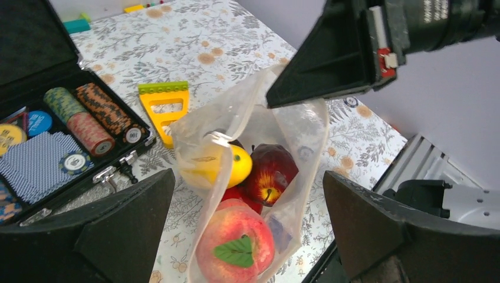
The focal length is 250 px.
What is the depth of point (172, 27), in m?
0.642
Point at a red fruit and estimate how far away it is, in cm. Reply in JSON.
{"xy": [275, 170], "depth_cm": 31.0}
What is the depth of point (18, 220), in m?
0.320
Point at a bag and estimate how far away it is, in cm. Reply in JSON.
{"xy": [234, 117], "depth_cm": 22.2}
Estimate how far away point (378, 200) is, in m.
0.097
